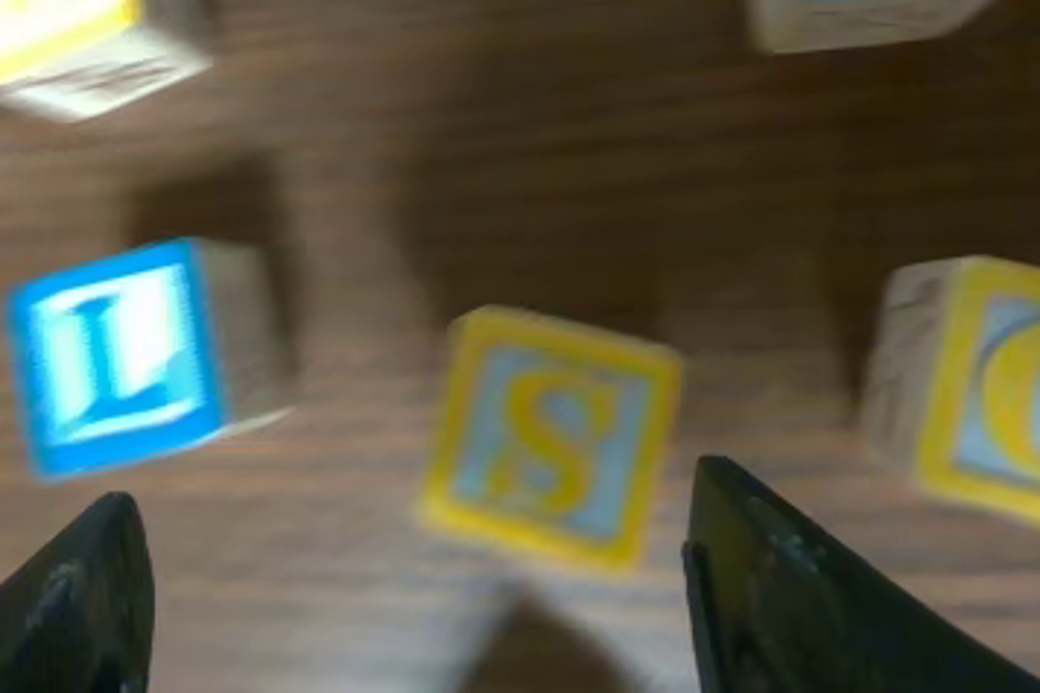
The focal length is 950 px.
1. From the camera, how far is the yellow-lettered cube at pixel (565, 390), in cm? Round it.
13 centimetres
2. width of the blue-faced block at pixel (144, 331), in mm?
41 millimetres
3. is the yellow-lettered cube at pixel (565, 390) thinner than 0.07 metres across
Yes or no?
Yes
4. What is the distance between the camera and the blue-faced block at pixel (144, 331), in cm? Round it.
14 centimetres
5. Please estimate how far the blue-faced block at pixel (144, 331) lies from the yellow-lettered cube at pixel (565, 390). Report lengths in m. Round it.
0.06 metres
